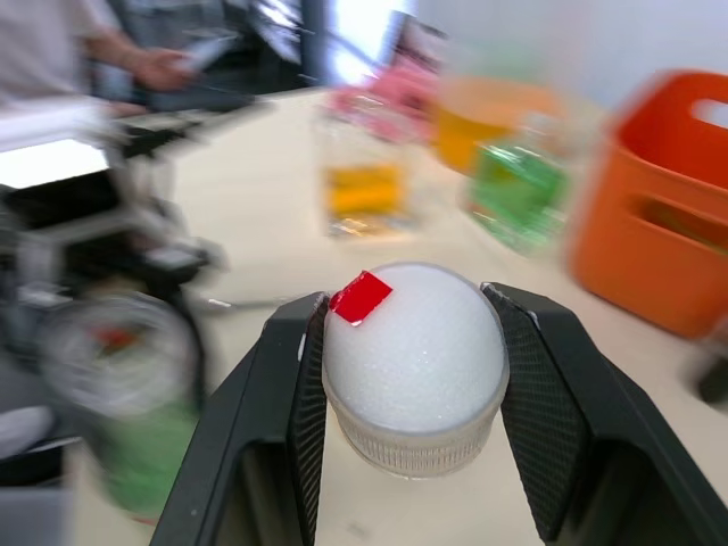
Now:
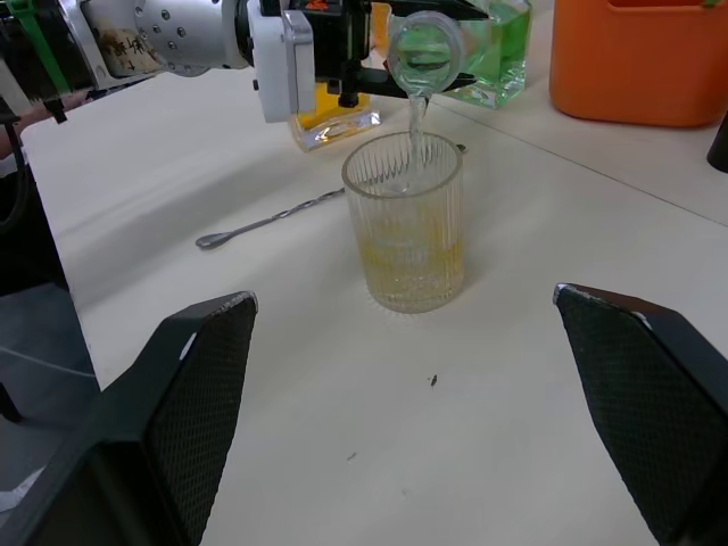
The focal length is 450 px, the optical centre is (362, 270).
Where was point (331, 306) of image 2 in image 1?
hidden
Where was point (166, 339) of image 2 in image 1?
on the gripper
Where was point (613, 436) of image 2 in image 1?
on the gripper
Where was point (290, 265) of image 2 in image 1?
hidden
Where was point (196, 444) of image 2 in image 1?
on the gripper
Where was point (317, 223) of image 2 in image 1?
hidden
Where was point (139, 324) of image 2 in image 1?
hidden
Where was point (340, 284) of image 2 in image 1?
hidden
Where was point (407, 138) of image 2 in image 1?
hidden
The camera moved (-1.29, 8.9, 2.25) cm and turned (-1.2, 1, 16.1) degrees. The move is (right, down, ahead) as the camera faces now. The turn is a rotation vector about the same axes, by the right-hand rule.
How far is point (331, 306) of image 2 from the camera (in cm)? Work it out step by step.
In image 1: hidden, so can't triangulate
Depth by eye ≈ 30.8 cm
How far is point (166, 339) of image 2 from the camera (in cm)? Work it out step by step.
In image 1: it moves with the camera, so can't triangulate
Depth by eye ≈ 7.1 cm
